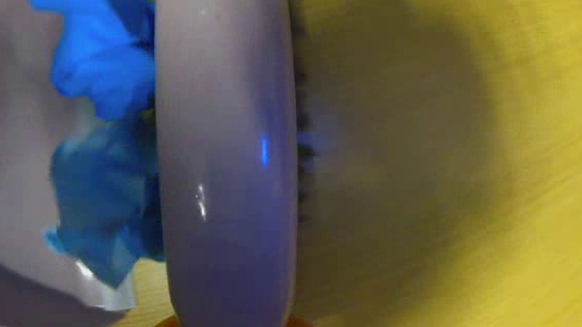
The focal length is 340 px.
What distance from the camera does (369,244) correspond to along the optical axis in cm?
13.1

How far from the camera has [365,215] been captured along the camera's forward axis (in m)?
0.13

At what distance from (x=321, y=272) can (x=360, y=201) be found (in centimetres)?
3.8

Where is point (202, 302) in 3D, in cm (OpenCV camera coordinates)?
(-2.3, 4.3, 8.1)

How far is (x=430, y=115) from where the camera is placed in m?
0.12

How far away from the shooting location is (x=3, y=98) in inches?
4.53

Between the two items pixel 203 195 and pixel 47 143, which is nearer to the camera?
pixel 203 195

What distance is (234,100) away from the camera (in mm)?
78

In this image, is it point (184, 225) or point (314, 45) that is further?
point (314, 45)

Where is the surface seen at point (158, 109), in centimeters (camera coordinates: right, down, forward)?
(-3.5, -1.7, 8.3)

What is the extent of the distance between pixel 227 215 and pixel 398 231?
8.2 centimetres

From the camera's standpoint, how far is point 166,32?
0.08 metres

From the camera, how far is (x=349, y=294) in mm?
135

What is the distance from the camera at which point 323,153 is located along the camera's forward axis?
0.405 feet

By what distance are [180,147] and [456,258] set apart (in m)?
0.13

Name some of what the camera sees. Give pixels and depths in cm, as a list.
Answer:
- broom [228, 142]: 7.8 cm

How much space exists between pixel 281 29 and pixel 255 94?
0.082 ft
